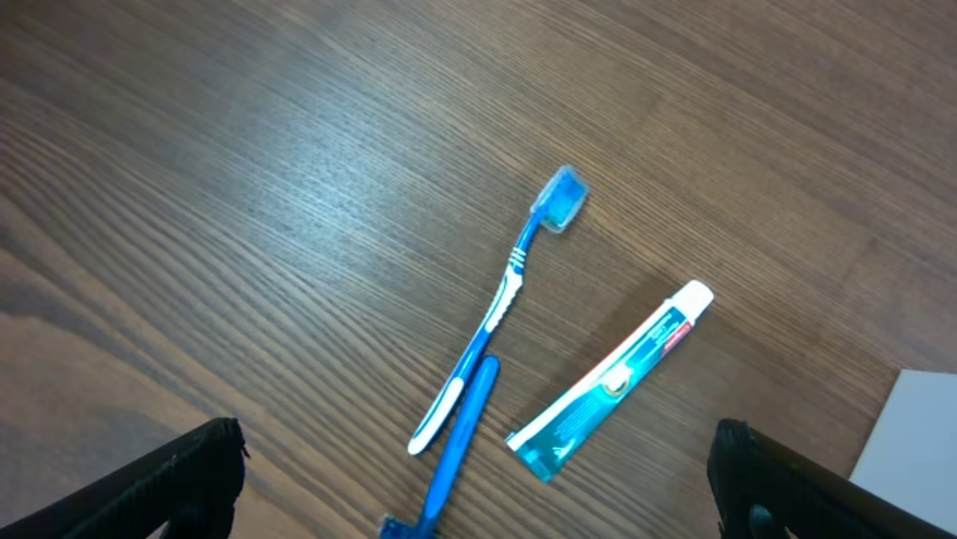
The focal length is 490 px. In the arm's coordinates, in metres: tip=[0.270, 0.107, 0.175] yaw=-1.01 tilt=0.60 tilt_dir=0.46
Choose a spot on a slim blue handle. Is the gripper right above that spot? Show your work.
Slim blue handle: pixel (453, 455)
Where the gripper would land: (455, 375)
Offset right in the picture: about -0.001 m
Offset up in the picture: about -0.042 m
Picture right, in the arm's axes = (cos(yaw), sin(yaw)) = (cos(-1.01), sin(-1.01)) = (0.532, -0.847)
Picture up, in the arm's axes = (-sin(yaw), cos(yaw)) = (0.847, 0.532)
Move = offset right * picture right + offset up * picture up = -0.001 * (0.532, -0.847) + (-0.042) * (0.847, 0.532) = (-0.036, -0.021) m
Goal = tip + move = (0.270, 0.107) + (-0.036, -0.021) = (0.234, 0.086) m
Length of the move = sqrt((-0.036)^2 + (-0.021)^2) = 0.042 m
Lined up (within 0.02 m)? 0.042 >= 0.02, so no
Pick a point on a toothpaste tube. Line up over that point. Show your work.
Toothpaste tube: pixel (557, 433)
Where the gripper would land: (455, 375)
Offset right in the picture: about 0.057 m
Offset up in the picture: about -0.032 m
Picture right, in the arm's axes = (cos(yaw), sin(yaw)) = (cos(-1.01), sin(-1.01)) = (0.532, -0.847)
Picture up, in the arm's axes = (-sin(yaw), cos(yaw)) = (0.847, 0.532)
Move = offset right * picture right + offset up * picture up = 0.057 * (0.532, -0.847) + (-0.032) * (0.847, 0.532) = (0.003, -0.065) m
Goal = tip + move = (0.270, 0.107) + (0.003, -0.065) = (0.273, 0.042) m
Length of the move = sqrt(0.003^2 + (-0.065)^2) = 0.065 m
Lined up to begin with (within 0.02 m)? 0.065 >= 0.02, so no
